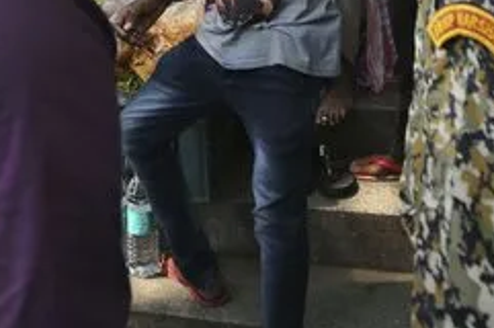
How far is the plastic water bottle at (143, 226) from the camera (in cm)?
357.8
